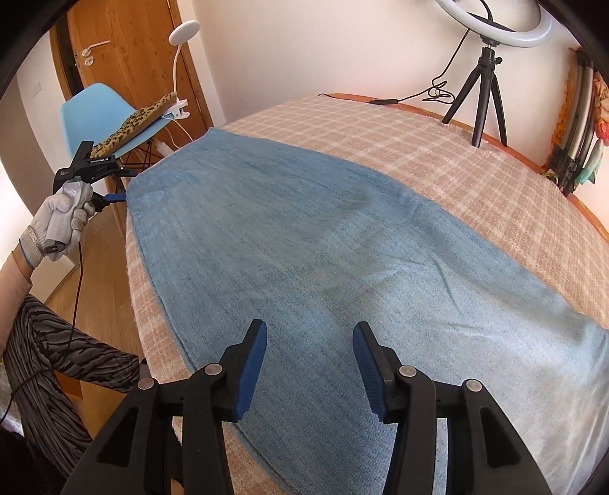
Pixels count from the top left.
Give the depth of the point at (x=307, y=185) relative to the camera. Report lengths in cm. about 23.8 cm
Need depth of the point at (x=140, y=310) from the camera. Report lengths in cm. about 17.5 cm
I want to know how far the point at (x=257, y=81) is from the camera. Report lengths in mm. about 869 mm
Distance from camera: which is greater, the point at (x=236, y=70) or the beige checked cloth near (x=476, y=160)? the point at (x=236, y=70)
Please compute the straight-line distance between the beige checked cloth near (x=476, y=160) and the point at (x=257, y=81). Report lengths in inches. about 42.4 in
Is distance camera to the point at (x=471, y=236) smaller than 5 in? no
